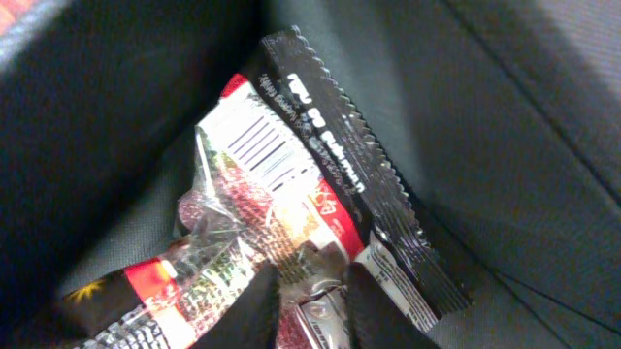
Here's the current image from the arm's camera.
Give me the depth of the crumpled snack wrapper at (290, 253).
approx. 3.7 inches
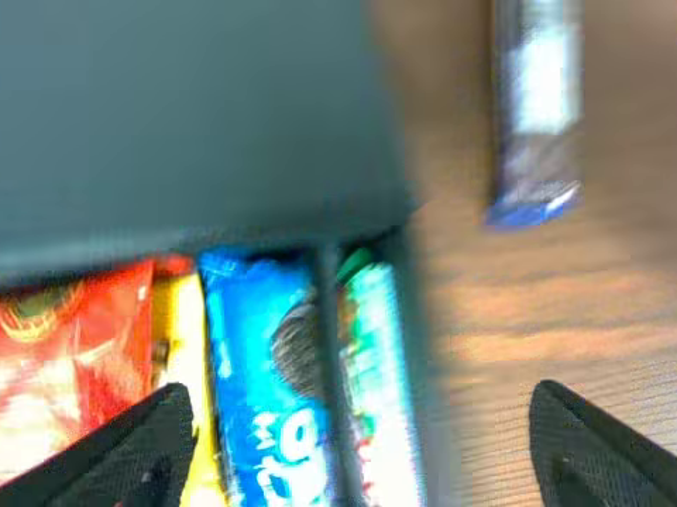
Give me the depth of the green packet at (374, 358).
approx. 7.4 inches
